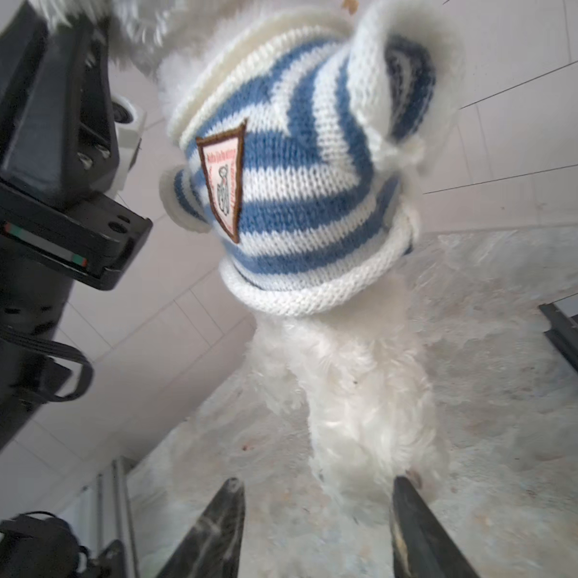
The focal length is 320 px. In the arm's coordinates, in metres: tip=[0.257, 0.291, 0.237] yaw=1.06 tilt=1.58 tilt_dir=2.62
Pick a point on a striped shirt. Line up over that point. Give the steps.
Striped shirt: at (304, 201)
Going straight down, the gripper lands: below the image
Gap right in the image ≈ 0.035 m
Gap up in the image ≈ 0.029 m
Image right, in the arm's axes = (cos(yaw), sin(yaw)) = (cos(1.06), sin(1.06)) = (0.489, 0.872)
Image up, in the arm's axes = (-sin(yaw), cos(yaw)) = (-0.872, 0.489)
Move = gap right × image right + gap up × image up = 0.035 × (0.489, 0.872) + 0.029 × (-0.872, 0.489) = (-0.008, 0.045) m
Goal = tip + move = (0.257, 0.291) + (-0.008, 0.045) = (0.249, 0.336) m
Length of the move = √((-0.008)² + 0.045²) = 0.046 m
Already lined up (within 0.02 m)? 0.046 ≥ 0.02, so no
